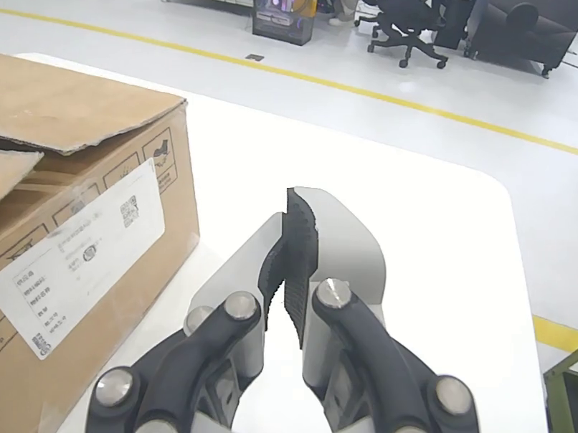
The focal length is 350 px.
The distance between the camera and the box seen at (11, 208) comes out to 173 millimetres.
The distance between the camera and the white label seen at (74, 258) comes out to 209 millimetres.
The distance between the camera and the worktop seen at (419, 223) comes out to 449 millimetres.
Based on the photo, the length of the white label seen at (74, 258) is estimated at 124 millimetres.
